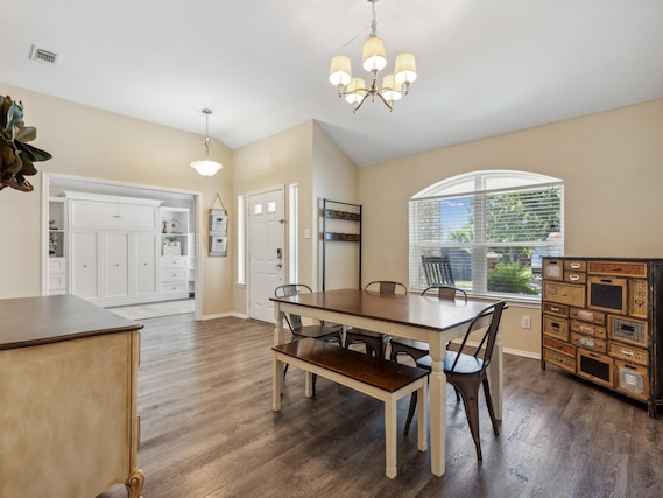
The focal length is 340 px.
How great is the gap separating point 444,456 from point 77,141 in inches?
206

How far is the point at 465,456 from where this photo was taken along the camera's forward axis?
74.8 inches

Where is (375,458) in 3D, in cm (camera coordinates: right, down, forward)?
(25, 117, 190)

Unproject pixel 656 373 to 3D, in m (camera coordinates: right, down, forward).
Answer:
(2.29, 0.88, 2.31)

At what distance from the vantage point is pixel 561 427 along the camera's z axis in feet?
7.15

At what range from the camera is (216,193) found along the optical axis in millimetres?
5775

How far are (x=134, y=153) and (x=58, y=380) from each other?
4.31 metres

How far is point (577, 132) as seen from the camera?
130 inches

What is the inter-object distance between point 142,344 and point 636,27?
5.62 meters

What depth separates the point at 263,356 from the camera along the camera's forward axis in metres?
3.70

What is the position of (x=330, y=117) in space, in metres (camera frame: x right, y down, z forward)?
(-0.01, -1.67, 4.33)

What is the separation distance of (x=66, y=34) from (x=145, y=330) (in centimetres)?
361

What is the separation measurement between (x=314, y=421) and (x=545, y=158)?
3420 mm

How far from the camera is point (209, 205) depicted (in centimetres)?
569

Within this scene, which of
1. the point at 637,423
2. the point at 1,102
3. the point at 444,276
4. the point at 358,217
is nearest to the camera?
the point at 1,102

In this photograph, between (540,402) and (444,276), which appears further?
(444,276)

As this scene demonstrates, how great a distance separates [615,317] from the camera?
2.58 m

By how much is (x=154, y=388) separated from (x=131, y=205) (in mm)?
5597

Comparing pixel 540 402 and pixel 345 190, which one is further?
pixel 345 190

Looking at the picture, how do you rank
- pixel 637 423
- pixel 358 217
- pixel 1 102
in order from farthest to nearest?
1. pixel 358 217
2. pixel 637 423
3. pixel 1 102

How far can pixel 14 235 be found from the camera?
158 inches

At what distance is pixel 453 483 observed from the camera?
1.68 m
